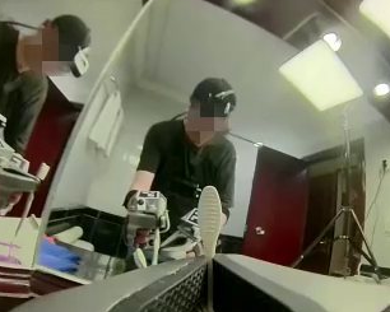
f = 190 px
| range to pixel (250,136) | 7 feet. |
| pixel (293,204) z-depth | 6 feet. |
| pixel (103,200) vs the white toothbrush seen at (208,219) closest | The white toothbrush seen at (208,219). |
| pixel (71,261) or pixel (237,127) in front | Pixel (71,261). |
